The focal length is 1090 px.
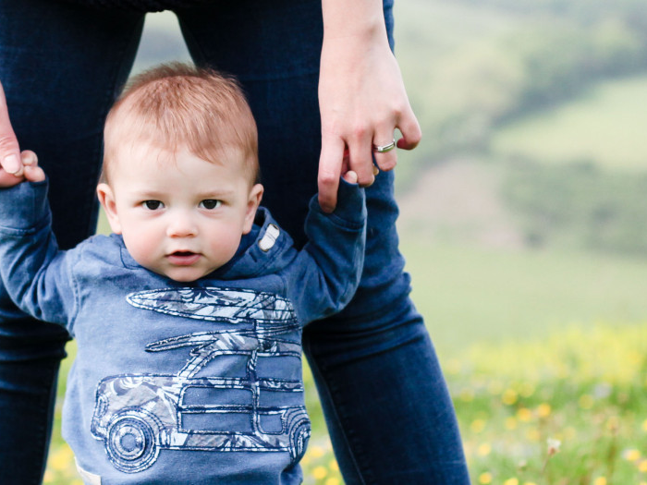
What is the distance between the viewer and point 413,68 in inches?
1553

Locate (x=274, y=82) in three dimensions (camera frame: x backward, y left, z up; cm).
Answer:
(-142, 6, 21)

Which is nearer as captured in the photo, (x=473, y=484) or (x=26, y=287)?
(x=26, y=287)

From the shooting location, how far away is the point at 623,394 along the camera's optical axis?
435 centimetres

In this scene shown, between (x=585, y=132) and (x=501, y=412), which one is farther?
(x=585, y=132)

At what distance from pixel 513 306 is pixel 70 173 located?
88.7 ft

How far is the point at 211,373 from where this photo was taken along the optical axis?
128 centimetres

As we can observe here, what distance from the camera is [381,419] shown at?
152 cm

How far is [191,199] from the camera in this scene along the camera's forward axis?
4.33 ft

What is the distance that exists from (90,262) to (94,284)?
29mm

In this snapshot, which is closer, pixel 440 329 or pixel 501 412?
pixel 501 412

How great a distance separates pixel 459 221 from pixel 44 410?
32.2 meters

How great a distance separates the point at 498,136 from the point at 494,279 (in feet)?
29.9

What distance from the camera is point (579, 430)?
332 cm

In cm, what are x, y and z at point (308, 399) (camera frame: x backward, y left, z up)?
(-466, 7, -67)

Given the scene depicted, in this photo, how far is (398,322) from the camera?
1.52 m

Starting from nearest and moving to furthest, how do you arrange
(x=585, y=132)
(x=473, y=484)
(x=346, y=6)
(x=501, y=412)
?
(x=346, y=6)
(x=473, y=484)
(x=501, y=412)
(x=585, y=132)

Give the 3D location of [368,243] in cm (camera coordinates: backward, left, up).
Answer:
(-147, -6, 0)

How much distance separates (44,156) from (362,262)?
1.44 ft

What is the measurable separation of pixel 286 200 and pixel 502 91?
38.2 m

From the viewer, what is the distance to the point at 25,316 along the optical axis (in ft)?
4.71

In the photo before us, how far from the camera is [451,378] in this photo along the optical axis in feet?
17.4

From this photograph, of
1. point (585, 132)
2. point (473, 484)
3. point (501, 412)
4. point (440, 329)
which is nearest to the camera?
point (473, 484)
